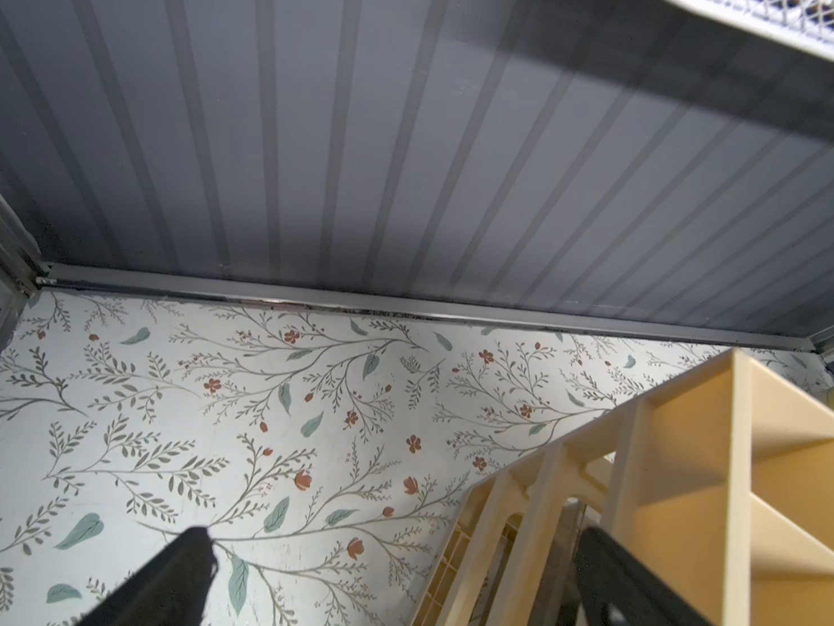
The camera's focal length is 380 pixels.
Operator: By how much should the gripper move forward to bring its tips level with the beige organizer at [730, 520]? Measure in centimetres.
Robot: 2.0 centimeters
